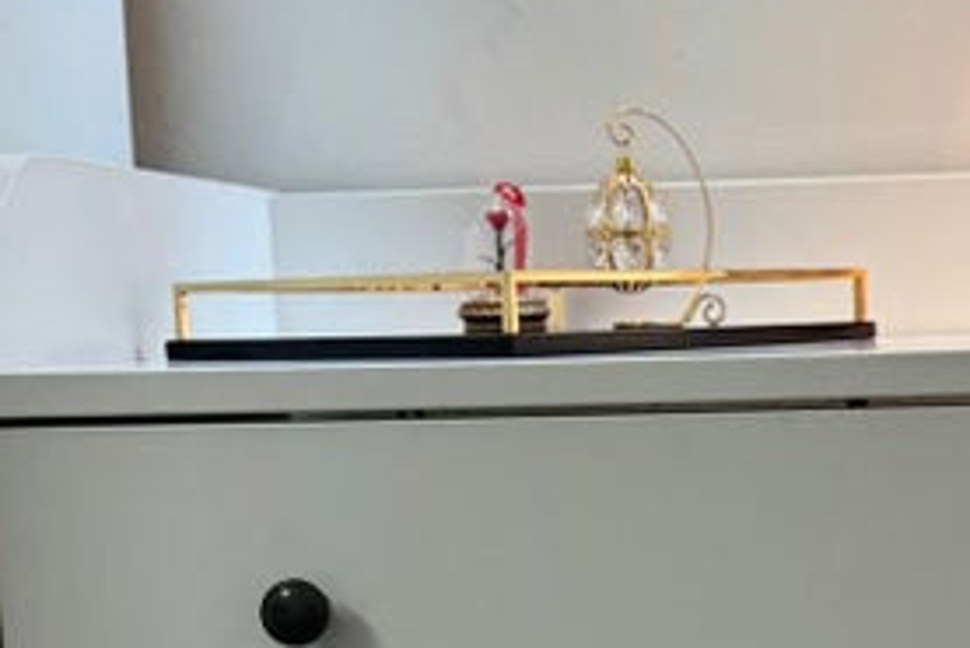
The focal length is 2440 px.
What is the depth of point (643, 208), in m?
1.43
